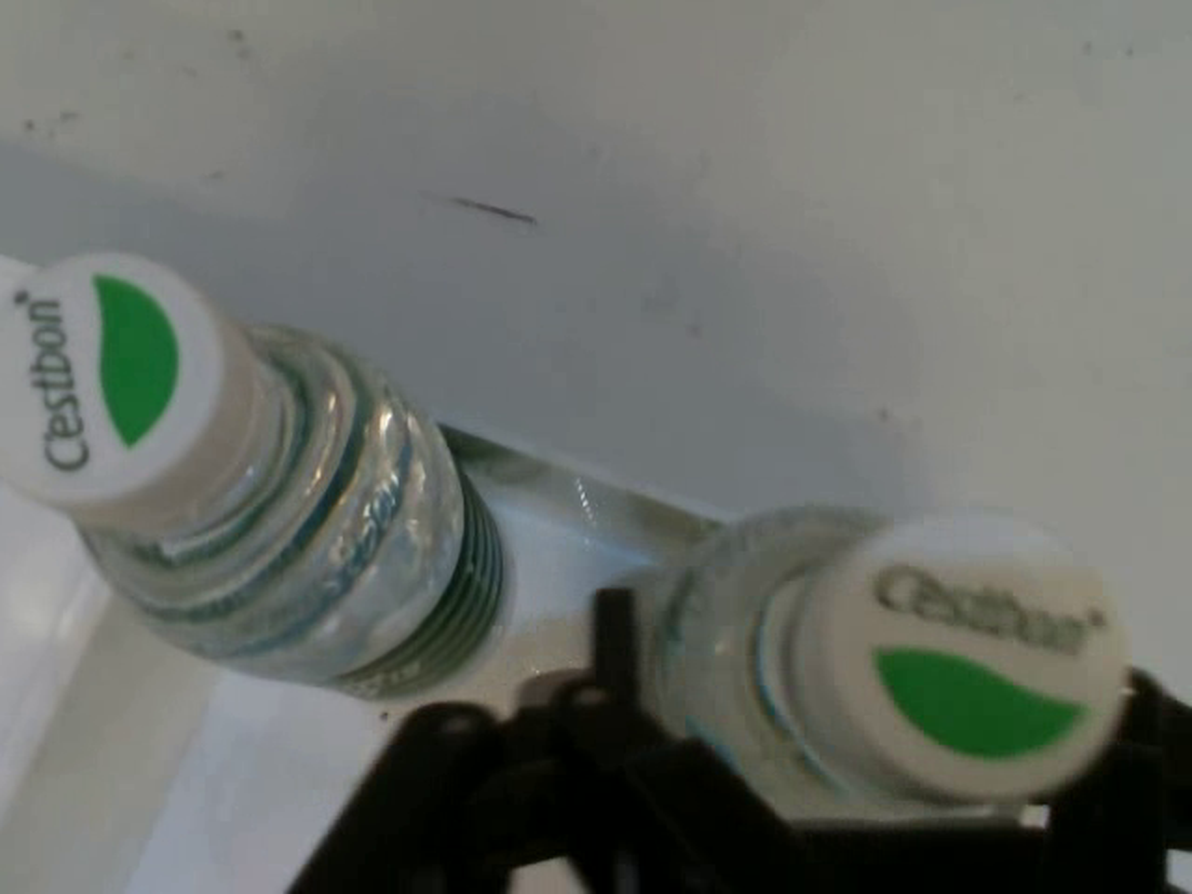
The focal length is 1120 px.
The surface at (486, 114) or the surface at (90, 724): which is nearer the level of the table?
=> surface at (486, 114)
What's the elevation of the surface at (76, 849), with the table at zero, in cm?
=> 4.0
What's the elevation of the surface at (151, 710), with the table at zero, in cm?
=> 3.5
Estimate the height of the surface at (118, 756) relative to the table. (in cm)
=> 4.1
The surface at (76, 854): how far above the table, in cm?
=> 3.9
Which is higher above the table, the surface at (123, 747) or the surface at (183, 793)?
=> surface at (123, 747)
